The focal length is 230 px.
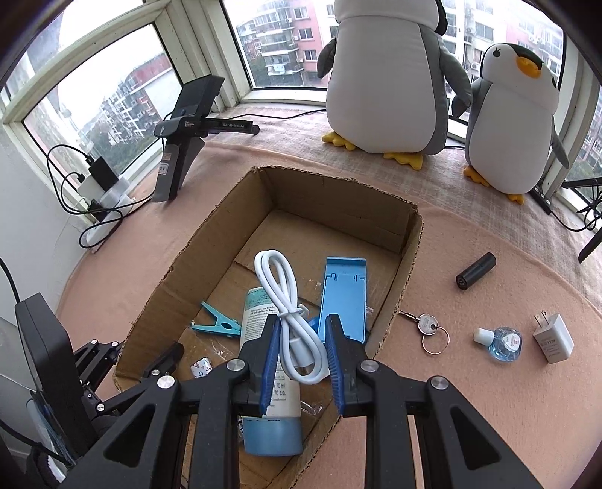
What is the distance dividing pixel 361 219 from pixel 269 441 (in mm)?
187

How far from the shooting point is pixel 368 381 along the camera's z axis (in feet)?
0.236

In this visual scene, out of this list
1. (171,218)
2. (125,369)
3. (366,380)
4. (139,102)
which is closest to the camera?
(366,380)

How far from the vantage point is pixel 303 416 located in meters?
0.153

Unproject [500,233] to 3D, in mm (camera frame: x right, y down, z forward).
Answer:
(227, -32, 194)

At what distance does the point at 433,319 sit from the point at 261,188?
0.665 feet

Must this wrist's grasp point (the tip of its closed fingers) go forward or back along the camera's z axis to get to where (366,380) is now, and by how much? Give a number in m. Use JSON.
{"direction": "back", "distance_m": 0.057}

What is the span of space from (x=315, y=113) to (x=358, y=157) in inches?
6.53

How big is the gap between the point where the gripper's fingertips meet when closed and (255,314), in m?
0.063

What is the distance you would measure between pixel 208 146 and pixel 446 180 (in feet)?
1.322

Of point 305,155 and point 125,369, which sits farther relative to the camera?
point 305,155

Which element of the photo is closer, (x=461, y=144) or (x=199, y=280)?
(x=199, y=280)

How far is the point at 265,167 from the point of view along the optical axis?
0.207 metres

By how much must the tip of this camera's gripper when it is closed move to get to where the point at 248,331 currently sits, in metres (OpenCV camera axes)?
(-0.042, 0.017, 0.042)

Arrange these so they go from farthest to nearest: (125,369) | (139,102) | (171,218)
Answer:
1. (139,102)
2. (171,218)
3. (125,369)

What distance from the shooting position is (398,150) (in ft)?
0.841

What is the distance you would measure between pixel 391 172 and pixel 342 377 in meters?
0.258

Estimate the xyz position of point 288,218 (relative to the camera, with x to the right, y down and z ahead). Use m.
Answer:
(-0.015, -0.045, 0.243)

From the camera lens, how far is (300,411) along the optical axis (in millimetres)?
137

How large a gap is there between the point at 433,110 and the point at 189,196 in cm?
35.0

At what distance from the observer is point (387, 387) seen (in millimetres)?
66

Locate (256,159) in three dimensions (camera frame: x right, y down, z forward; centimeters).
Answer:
(-6.9, -15.3, 32.1)

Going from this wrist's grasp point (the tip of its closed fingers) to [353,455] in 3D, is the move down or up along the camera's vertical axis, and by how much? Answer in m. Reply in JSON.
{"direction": "down", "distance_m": 0.115}

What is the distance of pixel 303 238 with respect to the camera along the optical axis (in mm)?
228

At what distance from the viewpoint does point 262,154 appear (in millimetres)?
325

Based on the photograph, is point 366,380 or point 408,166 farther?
point 408,166

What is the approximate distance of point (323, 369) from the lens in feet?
0.362
